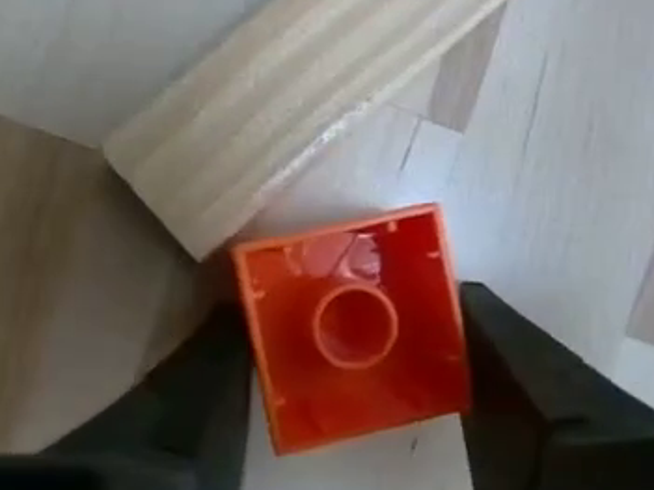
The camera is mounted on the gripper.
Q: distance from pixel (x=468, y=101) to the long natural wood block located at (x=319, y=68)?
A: roughly 3.3 centimeters
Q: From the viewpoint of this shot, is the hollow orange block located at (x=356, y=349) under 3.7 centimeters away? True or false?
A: false
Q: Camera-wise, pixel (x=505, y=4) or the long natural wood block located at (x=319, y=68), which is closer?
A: the long natural wood block located at (x=319, y=68)
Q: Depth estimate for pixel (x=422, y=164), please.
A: roughly 10.8 centimeters
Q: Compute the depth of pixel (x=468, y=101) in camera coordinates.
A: roughly 10.9 centimeters
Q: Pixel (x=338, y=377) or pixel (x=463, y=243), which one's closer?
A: pixel (x=338, y=377)
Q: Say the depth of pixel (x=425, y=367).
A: roughly 9.0 centimeters
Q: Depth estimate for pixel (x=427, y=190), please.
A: roughly 10.8 centimeters
